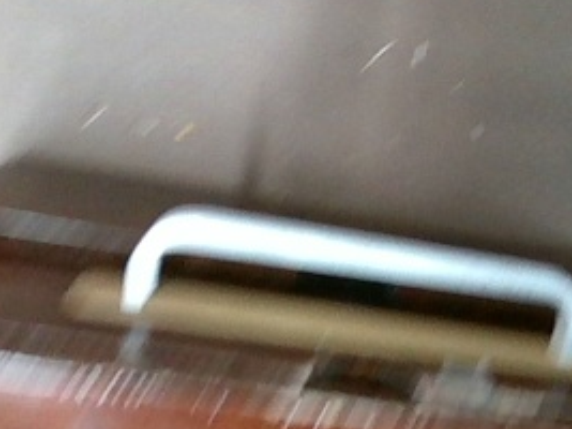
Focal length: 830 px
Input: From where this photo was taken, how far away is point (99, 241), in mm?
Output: 327 mm
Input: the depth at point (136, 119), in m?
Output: 0.425 m
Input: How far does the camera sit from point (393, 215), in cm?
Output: 44.4 cm
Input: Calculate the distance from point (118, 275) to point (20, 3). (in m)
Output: 0.171 m
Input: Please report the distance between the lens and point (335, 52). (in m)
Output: 0.422 m
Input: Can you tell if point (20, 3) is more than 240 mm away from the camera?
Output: yes
